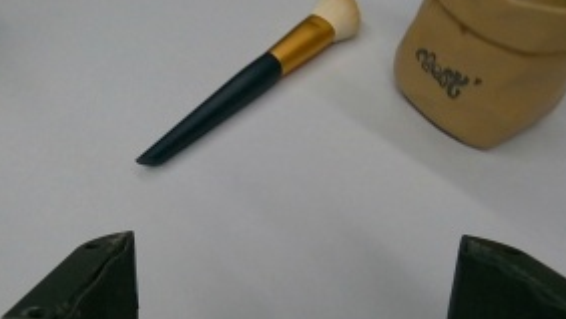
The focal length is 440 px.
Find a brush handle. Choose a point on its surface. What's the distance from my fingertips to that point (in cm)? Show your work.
Where the fingertips would meet: at (284, 250), depth ≈ 11.2 cm
Brush handle: at (251, 81), depth ≈ 24.5 cm
Ahead = object depth − fingertip depth = 24.5 − 11.2 = 13.3 cm
Right of the fingertips ≈ -0.8 cm
Down from the fingertips ≈ -8.7 cm
Straight-line distance = √(ahead² + right² + down²) = √(13.3² + (-0.8)² + (-8.7)²) = 15.9 cm
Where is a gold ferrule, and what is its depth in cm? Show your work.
Pixel: (308, 39)
Opposite edges: (292, 31), (311, 57)
Apparent size = √((311 − 292)² + (57 − 31)²) = 32 px
Real size ≈ 1.9 cm
Depth = focal length × real size ÷ apparent size = 440 × 1.9 ÷ 32 = 26.1 cm
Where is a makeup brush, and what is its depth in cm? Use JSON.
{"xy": [332, 25], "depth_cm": 26.5}
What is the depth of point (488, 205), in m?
0.204
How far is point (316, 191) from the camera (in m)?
0.214
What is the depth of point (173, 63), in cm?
27.6
